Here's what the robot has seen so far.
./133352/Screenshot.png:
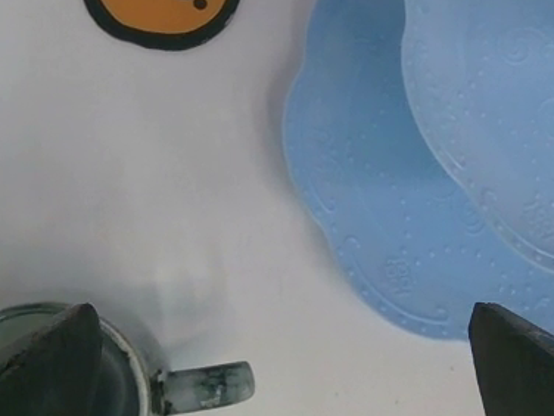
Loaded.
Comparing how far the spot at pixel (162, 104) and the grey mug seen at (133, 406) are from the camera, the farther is the spot at pixel (162, 104).
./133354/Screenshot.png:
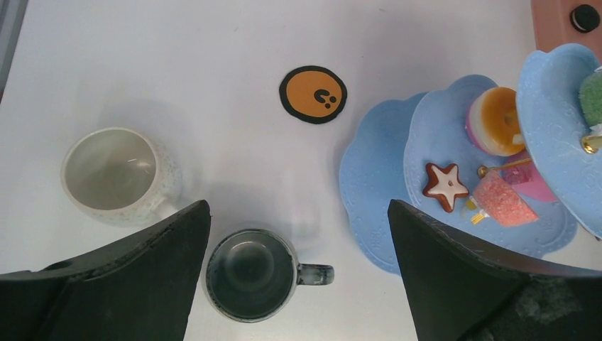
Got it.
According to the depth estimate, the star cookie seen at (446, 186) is 290 mm from the camera.
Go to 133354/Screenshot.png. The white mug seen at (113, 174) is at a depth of 322 mm.
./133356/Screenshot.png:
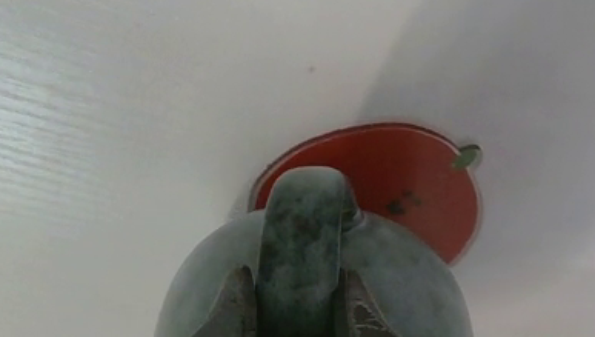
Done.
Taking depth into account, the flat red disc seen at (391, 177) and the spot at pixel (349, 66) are 46 mm apart.
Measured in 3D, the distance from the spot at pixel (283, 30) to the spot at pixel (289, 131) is 36 mm.
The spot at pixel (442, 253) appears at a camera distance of 245 mm.
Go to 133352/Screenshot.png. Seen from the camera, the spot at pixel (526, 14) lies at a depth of 282 mm.
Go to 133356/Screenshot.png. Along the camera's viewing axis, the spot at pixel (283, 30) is 176 mm out.
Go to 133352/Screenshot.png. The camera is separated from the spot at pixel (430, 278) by 348 mm.
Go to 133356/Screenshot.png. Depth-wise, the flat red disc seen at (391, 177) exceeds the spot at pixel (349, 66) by 30 mm.
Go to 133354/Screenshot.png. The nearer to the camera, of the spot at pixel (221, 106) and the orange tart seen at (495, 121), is the orange tart seen at (495, 121).
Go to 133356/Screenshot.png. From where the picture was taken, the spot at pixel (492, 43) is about 185 mm away.
